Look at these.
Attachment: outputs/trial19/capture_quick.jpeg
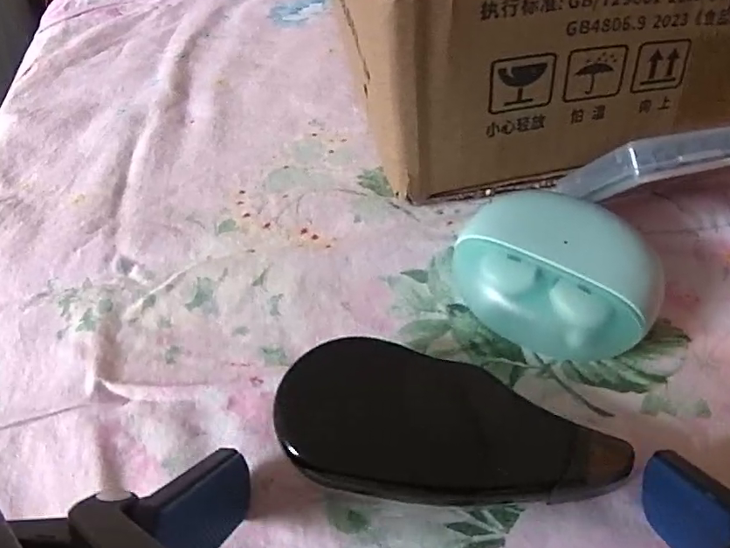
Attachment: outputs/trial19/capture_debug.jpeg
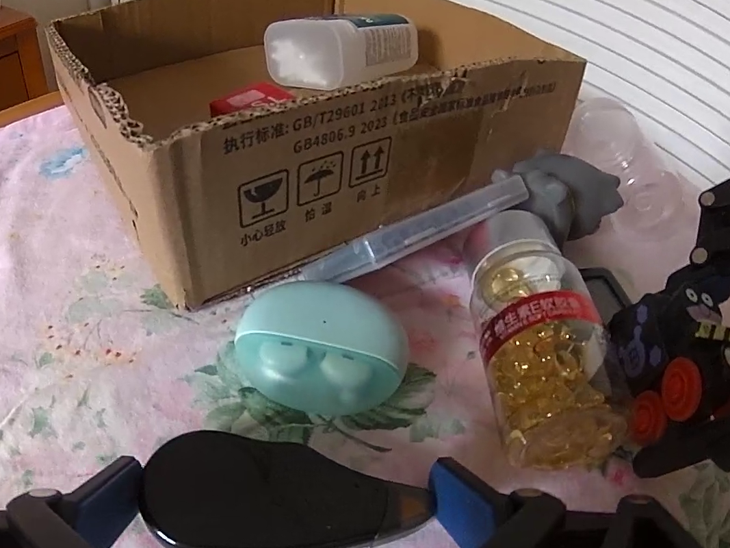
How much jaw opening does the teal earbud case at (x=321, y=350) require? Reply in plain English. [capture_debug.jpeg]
The estimated width of the teal earbud case at (x=321, y=350) is 2.3 inches.
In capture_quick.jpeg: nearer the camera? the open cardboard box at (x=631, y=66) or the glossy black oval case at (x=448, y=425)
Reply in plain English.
From the camera's viewpoint, the closer of the open cardboard box at (x=631, y=66) and the glossy black oval case at (x=448, y=425) is the glossy black oval case.
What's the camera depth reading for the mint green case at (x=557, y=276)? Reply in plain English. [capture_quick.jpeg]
The estimated depth of the mint green case at (x=557, y=276) from the camera is 6.6 inches.
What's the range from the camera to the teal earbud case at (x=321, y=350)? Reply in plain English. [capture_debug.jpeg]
The distance between the lens and the teal earbud case at (x=321, y=350) is 6.5 inches.
